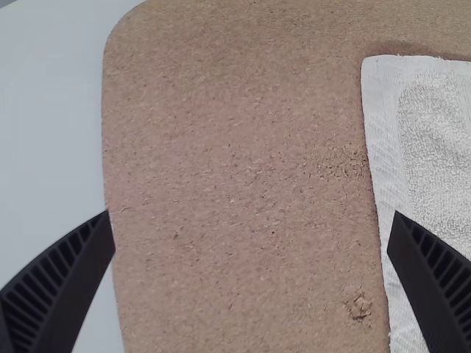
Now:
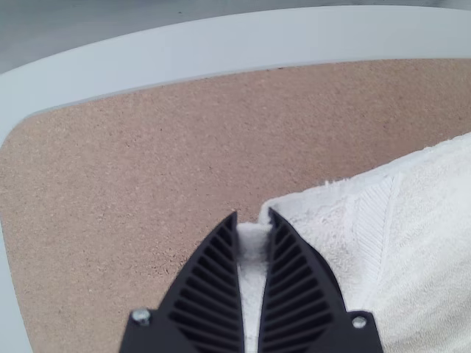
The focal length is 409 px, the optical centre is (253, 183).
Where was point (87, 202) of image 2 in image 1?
[239, 83]
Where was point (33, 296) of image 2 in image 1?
[136, 214]
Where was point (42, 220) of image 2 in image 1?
[167, 106]
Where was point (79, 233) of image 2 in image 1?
[223, 122]
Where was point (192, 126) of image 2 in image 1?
[368, 13]
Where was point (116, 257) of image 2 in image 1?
[277, 152]
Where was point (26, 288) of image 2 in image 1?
[127, 202]
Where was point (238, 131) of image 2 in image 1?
[416, 25]
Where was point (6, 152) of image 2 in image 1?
[120, 31]
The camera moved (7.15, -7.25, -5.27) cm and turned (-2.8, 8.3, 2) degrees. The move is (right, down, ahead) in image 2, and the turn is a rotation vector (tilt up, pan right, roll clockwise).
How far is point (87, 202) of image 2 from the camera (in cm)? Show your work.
Match in image 1: (239, 83)
Lens distortion: too large to triangulate
Depth ≈ 24.9 cm
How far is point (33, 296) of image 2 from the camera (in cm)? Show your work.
Match in image 1: (136, 214)
Lens distortion: too large to triangulate
Depth ≈ 23.9 cm
